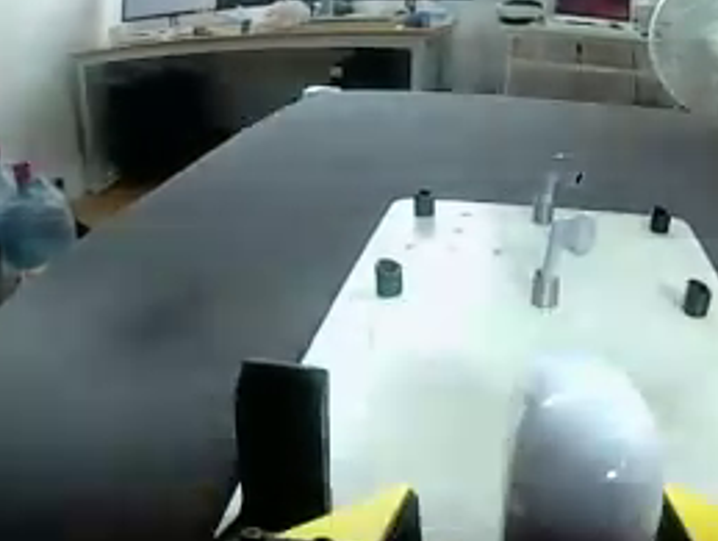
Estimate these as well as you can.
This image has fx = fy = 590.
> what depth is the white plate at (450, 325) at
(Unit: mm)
205 mm
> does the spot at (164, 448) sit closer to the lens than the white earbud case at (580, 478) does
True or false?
false
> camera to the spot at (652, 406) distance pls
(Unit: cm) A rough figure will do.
15 cm
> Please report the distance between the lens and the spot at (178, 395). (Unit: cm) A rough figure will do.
19 cm
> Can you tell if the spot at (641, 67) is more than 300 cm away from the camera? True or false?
false
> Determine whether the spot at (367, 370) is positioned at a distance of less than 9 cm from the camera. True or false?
false
